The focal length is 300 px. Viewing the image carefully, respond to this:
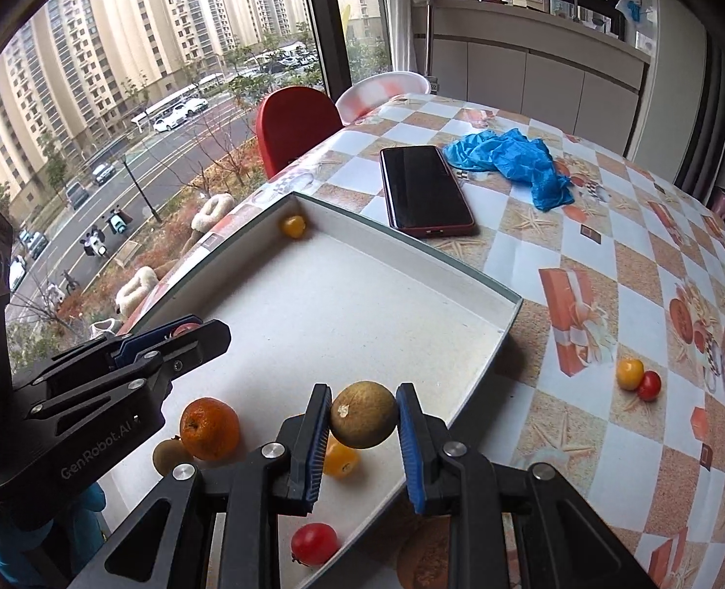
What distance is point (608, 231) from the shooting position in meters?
0.234

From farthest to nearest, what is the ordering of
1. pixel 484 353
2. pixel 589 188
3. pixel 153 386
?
pixel 589 188 > pixel 484 353 > pixel 153 386

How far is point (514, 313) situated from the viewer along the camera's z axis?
6.05 inches

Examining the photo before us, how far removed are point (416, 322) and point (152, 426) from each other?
16.2cm

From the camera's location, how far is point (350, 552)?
0.114 m

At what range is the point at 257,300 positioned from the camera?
8.69 inches

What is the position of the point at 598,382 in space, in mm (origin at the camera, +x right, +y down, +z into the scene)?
(160, 56, 150)

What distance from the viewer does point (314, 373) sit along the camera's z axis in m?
0.180

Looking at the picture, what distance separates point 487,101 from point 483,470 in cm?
164.1

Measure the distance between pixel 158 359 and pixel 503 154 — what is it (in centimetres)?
36.2

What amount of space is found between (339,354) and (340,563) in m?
0.128

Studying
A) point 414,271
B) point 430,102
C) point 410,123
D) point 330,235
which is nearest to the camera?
point 414,271

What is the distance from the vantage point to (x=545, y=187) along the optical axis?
0.823 ft

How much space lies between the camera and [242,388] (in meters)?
0.177

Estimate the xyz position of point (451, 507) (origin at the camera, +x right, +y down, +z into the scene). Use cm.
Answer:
(2.3, 5.5, 6.1)

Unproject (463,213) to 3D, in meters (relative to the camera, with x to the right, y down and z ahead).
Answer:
(0.089, -0.073, 0.249)

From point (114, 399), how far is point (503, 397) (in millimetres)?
191

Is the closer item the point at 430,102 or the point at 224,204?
the point at 430,102

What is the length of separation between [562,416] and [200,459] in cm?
22.7

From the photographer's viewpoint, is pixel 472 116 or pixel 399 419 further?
pixel 472 116

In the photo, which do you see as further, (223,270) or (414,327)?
(223,270)

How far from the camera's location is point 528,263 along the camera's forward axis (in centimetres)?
21.8

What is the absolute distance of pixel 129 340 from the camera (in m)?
0.122
